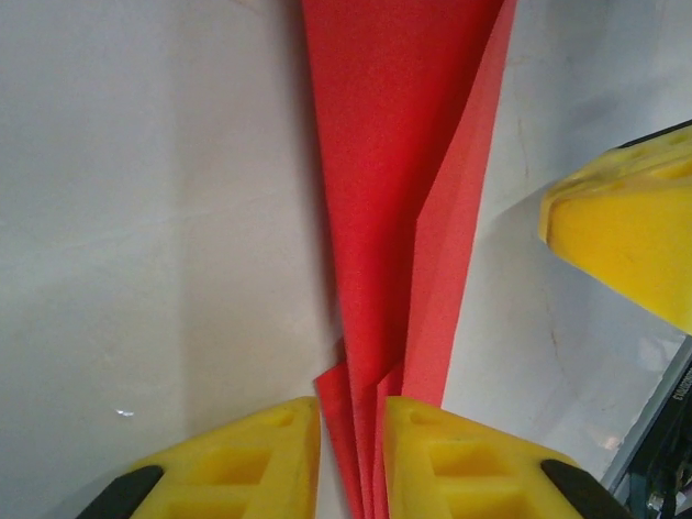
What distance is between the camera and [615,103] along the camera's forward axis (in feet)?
0.59

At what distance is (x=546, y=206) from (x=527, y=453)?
0.236 ft

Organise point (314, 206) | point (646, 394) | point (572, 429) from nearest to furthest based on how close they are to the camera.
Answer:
point (314, 206)
point (572, 429)
point (646, 394)

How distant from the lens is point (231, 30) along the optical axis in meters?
0.07

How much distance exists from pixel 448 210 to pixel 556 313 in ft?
0.29

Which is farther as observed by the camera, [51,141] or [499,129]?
[499,129]

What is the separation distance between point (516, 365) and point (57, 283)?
14.8 centimetres

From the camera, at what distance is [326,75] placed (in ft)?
0.28

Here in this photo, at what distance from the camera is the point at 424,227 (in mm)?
112

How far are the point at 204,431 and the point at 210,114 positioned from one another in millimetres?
59

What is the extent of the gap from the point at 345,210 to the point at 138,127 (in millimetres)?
43

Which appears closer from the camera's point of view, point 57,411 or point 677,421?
point 57,411

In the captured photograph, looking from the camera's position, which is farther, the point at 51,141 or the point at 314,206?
the point at 314,206

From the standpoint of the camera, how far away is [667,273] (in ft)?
0.30

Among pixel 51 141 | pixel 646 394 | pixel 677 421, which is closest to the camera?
pixel 51 141

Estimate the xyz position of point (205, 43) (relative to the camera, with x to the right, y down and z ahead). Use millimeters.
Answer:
(-24, -36, 72)

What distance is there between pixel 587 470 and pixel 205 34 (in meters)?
0.27

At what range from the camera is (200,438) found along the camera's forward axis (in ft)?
0.24

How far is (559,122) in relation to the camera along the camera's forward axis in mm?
152

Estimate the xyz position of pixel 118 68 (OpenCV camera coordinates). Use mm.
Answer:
(-34, -29, 64)

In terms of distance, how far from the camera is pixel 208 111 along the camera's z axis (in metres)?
0.07

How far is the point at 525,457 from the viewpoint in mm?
65

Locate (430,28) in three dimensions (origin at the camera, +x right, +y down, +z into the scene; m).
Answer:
(0.020, -0.056, 0.103)
